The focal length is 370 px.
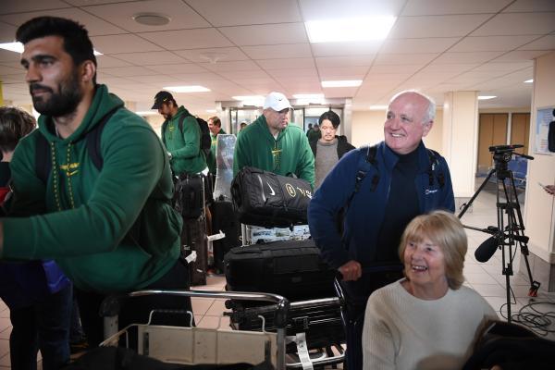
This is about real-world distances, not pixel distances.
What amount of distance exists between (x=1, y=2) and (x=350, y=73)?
4.91 metres

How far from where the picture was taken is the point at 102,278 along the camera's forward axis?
1.22 m

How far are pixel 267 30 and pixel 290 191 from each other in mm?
1957

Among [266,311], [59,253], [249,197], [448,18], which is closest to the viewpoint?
[59,253]

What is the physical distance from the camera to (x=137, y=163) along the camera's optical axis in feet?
3.35

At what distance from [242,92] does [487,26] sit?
5.91 metres

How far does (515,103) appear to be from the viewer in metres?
12.8

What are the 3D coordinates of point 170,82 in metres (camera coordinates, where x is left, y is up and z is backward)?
(2.10, 2.01, -7.18)

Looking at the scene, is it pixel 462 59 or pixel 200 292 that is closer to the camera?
pixel 200 292

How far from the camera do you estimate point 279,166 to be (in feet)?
10.1

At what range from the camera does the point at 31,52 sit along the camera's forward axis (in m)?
1.05

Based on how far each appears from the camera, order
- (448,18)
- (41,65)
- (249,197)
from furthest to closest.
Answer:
(448,18) → (249,197) → (41,65)

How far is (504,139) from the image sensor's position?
16.0 m

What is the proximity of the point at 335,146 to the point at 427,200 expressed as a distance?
2.64m

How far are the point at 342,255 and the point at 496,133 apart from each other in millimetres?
17333

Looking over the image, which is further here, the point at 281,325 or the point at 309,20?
the point at 309,20

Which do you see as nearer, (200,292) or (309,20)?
(200,292)

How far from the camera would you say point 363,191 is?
1710 mm

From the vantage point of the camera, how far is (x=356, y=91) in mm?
8898

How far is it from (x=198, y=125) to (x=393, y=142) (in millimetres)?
2670

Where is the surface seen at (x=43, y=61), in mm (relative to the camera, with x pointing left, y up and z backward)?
(679, 358, -1058)

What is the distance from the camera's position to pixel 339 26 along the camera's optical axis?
11.9 feet

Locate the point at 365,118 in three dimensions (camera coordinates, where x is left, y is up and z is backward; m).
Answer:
(-4.01, 3.00, -16.58)
